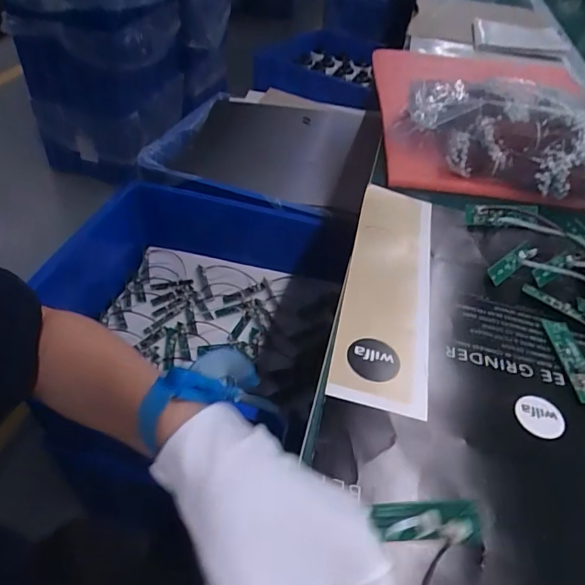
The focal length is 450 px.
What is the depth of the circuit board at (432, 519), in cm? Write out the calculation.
Endpoints: (372, 522), (479, 522)
True size ≈ 5.0 cm
Apparent size = 479 − 372 = 107 px
Depth = focal length × true size / apparent size = 450 × 5.0 / 107 = 21.0 cm
